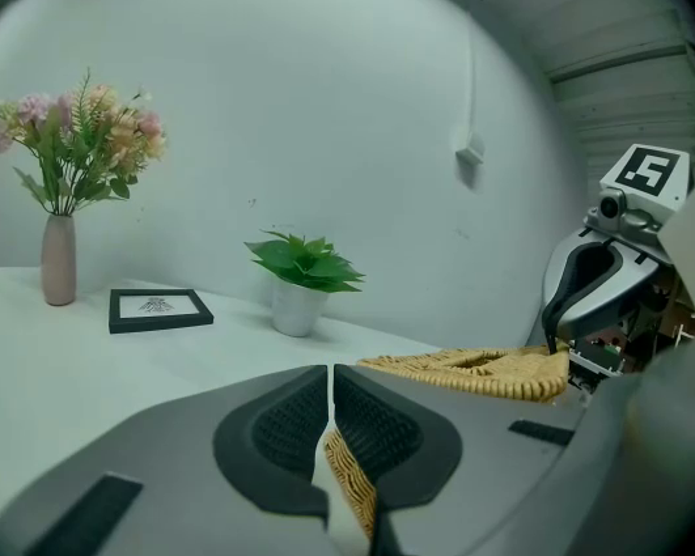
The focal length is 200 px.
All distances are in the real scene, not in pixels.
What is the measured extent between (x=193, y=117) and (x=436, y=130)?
2.074 feet

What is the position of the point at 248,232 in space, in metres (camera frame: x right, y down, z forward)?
(-0.210, -0.097, 0.381)

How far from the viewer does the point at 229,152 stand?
0.326 m

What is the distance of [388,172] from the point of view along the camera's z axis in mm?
456

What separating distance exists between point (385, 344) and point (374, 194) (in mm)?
354

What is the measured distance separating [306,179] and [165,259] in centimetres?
35.7

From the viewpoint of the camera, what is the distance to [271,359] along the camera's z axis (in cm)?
26.1

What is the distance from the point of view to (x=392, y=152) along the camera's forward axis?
448 millimetres

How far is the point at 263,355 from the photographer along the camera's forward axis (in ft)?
0.860

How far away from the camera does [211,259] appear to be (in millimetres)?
366

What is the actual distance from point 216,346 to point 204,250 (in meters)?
0.229

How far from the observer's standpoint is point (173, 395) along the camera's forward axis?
137 millimetres

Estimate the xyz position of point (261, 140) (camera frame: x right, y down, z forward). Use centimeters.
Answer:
(-17.9, -29.2, 34.2)

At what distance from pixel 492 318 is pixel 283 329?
0.874 meters

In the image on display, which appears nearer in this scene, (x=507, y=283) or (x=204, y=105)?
(x=204, y=105)

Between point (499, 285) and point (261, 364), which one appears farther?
point (499, 285)

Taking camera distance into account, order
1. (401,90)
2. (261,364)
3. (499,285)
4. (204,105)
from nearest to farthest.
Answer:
(261,364)
(204,105)
(401,90)
(499,285)

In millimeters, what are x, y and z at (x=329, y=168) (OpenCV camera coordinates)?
(-38, -247, 406)

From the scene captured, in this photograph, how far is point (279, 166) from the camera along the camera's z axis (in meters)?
0.370

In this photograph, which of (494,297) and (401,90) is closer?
(401,90)

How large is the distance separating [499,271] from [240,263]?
2.991 feet

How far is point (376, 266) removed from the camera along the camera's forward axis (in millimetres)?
502

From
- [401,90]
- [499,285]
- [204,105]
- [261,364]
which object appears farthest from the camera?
[499,285]
